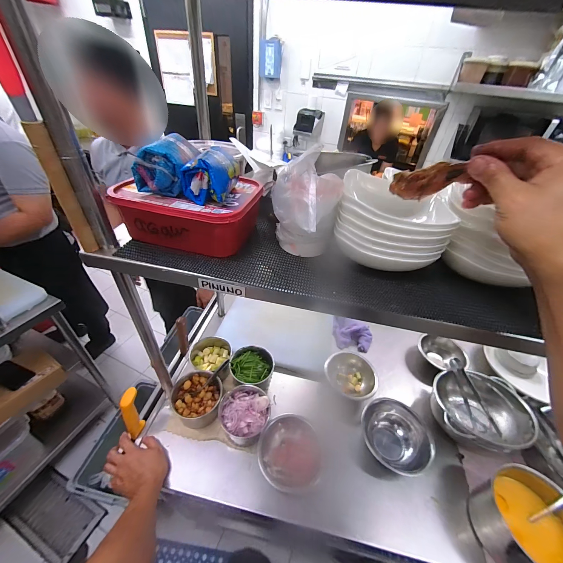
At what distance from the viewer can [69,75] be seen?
70.4cm

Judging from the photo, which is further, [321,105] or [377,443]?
[321,105]

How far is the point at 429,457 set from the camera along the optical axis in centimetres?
60.6

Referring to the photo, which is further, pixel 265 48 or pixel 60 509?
pixel 265 48

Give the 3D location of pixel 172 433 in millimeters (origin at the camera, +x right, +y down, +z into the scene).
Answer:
(-279, 389, 634)

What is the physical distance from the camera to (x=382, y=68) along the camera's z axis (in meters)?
1.80

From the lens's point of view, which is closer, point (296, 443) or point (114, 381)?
point (296, 443)

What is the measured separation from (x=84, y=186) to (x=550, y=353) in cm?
54.5

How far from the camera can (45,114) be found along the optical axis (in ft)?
0.86

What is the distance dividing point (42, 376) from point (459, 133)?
2.71 meters

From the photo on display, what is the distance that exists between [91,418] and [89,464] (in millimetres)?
624

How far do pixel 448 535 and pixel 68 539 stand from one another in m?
1.53

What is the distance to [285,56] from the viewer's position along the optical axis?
1978 millimetres

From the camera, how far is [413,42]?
1.68m

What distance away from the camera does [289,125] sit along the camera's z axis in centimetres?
224.2

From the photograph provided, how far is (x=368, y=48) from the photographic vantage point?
1.77m

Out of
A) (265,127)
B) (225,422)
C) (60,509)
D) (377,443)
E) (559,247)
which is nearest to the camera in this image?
(559,247)

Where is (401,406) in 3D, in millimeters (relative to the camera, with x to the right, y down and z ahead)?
(340, 355, 704)

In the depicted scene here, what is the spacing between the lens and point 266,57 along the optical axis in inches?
79.27

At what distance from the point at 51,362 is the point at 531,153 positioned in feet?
5.10

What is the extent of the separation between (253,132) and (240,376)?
245.1cm

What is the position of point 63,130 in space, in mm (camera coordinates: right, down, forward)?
(-241, -168, 275)

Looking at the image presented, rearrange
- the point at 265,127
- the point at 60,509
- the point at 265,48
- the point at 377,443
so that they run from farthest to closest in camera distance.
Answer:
the point at 265,127 → the point at 265,48 → the point at 60,509 → the point at 377,443
